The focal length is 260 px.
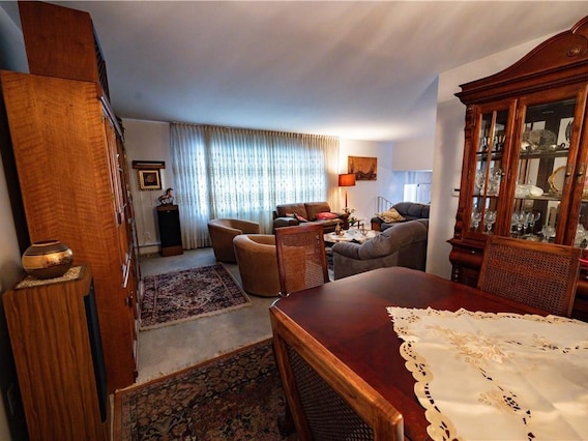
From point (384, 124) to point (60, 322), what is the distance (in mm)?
5261

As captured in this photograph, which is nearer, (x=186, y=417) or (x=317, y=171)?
(x=186, y=417)

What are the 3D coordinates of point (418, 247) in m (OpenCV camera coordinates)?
(1.49, 0.33, 3.05)

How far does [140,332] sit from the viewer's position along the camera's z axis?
7.83 ft

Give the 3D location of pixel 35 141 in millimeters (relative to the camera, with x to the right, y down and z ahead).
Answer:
(-1369, -421, 1420)

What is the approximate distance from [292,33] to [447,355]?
83.5 inches

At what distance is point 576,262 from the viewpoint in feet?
3.79

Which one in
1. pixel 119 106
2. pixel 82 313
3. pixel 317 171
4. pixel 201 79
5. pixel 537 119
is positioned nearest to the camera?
pixel 82 313

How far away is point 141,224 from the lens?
483cm

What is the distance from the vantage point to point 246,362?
1.97 m

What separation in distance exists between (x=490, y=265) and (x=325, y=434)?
1308mm

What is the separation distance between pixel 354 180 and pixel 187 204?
402cm

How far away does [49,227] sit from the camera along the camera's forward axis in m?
1.49

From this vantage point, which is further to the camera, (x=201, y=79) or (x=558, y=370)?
(x=201, y=79)

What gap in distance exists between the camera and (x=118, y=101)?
11.5ft

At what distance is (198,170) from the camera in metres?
5.13

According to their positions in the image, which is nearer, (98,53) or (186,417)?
(186,417)

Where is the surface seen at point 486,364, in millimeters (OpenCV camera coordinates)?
(632, 474, 835)

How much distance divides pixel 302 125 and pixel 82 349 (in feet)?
15.7

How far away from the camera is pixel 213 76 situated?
2.63 meters

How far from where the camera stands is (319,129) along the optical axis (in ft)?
18.5

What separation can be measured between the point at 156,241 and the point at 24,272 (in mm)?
3660

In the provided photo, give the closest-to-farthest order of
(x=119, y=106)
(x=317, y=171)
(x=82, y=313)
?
1. (x=82, y=313)
2. (x=119, y=106)
3. (x=317, y=171)
